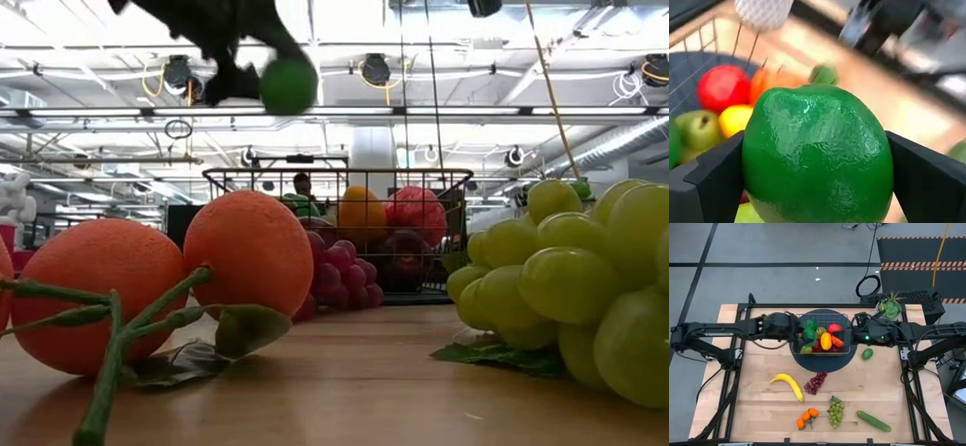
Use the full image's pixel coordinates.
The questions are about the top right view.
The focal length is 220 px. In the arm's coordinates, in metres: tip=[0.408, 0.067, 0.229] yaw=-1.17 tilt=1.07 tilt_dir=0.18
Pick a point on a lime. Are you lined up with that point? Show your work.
Lime: at (816, 153)
Going straight down, the gripper lands at: (814, 142)
Error right in the picture ≈ -0.013 m
Error up in the picture ≈ -0.021 m
Picture right, in the arm's axes = (cos(yaw), sin(yaw)) = (cos(-1.17), sin(-1.17)) = (0.390, -0.921)
Picture up, in the arm's axes = (-sin(yaw), cos(yaw)) = (0.921, 0.390)
Move = error right × picture right + error up × picture up = -0.013 × (0.390, -0.921) + (-0.021) × (0.921, 0.390) = (-0.024, 0.004) m
Goal = tip + move = (0.408, 0.067) + (-0.024, 0.004) = (0.384, 0.071) m
Length of the move = √((-0.024)² + 0.004²) = 0.024 m
Lined up (within 0.02 m)? 0.024 ≥ 0.02, so no
